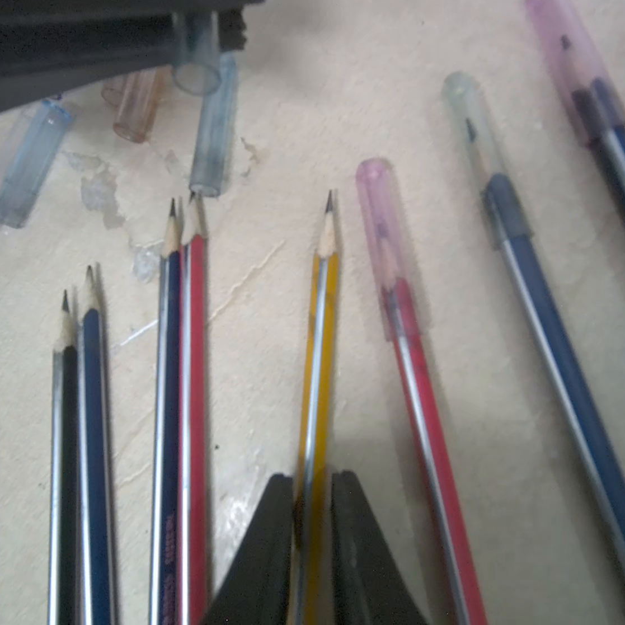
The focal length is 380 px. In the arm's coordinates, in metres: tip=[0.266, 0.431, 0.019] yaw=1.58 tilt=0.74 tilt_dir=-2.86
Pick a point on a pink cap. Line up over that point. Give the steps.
Pink cap: at (577, 69)
Spot straight below the gripper: (316, 500)
Gap right in the picture: about 0.071 m
Gap up in the picture: about 0.102 m
Picture right, in the arm's axes = (cos(yaw), sin(yaw)) = (cos(1.58), sin(1.58)) = (-0.009, 1.000)
Picture up, in the arm's axes = (-sin(yaw), cos(yaw)) = (-1.000, -0.009)
Move = gap right * picture right + gap up * picture up = 0.071 * (-0.009, 1.000) + 0.102 * (-1.000, -0.009) = (-0.103, 0.070) m
Target = tip + move = (0.266, 0.431) + (-0.103, 0.070) = (0.163, 0.501) m
Distance to move = sqrt((-0.103)^2 + 0.070^2) = 0.125 m
Lined up to begin with (within 0.02 m)? 0.125 >= 0.02, so no
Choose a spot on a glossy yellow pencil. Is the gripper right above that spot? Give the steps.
Glossy yellow pencil: at (324, 276)
Spot straight below the gripper: (316, 500)
Gap right in the picture: about 0.003 m
Gap up in the picture: about 0.055 m
Picture right, in the arm's axes = (cos(yaw), sin(yaw)) = (cos(1.58), sin(1.58)) = (-0.009, 1.000)
Picture up, in the arm's axes = (-sin(yaw), cos(yaw)) = (-1.000, -0.009)
Move = gap right * picture right + gap up * picture up = 0.003 * (-0.009, 1.000) + 0.055 * (-1.000, -0.009) = (-0.055, 0.003) m
Target = tip + move = (0.266, 0.431) + (-0.055, 0.003) = (0.211, 0.434) m
Distance to move = sqrt((-0.055)^2 + 0.003^2) = 0.055 m
Lined up (within 0.02 m)? 0.055 >= 0.02, so no
